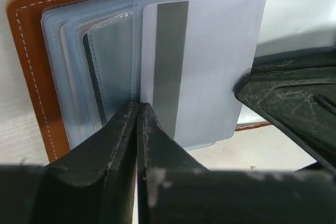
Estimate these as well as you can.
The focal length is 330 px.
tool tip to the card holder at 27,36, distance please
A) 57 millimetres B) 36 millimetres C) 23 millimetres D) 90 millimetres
A) 57 millimetres
